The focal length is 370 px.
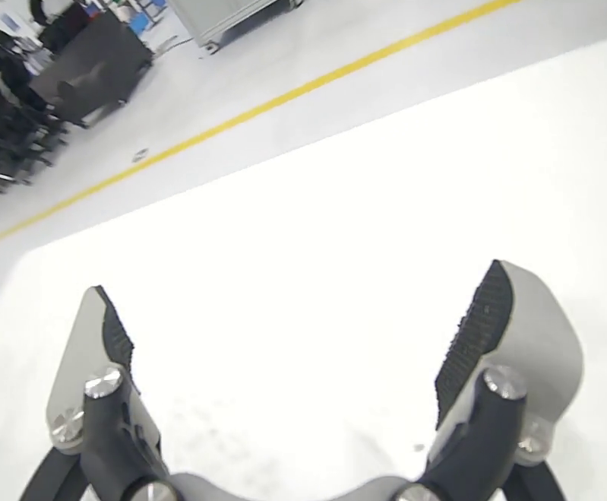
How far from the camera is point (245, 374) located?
30.0 centimetres

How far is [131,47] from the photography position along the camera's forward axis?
3.857 m

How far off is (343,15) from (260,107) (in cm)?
78.8

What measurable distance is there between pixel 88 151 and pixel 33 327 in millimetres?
3476

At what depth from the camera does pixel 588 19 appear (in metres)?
1.262

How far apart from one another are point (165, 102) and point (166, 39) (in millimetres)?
2024

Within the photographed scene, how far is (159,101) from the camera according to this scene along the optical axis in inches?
122.87

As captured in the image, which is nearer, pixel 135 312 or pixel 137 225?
pixel 135 312

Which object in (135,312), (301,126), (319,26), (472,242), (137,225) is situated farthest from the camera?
(319,26)

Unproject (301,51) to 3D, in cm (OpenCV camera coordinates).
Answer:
(0.0, -122.6, 223.9)

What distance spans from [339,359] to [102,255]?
1.453ft

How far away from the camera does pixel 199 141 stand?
224.3cm

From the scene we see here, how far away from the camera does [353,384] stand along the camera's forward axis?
25.5 centimetres

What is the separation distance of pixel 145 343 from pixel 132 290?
0.318 ft

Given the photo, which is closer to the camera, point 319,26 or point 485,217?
point 485,217

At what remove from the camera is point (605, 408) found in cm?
18.8

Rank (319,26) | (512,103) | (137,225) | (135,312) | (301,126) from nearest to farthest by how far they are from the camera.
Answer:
(512,103)
(135,312)
(137,225)
(301,126)
(319,26)

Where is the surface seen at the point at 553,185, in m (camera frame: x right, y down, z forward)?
(0.180, -0.047, 0.268)

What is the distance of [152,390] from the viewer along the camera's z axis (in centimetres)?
33.8

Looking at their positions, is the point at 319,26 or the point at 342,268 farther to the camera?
the point at 319,26

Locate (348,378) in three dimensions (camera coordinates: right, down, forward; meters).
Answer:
(0.034, 0.091, 0.259)

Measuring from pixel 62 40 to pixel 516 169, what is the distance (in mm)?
4483

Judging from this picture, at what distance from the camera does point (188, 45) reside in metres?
3.692
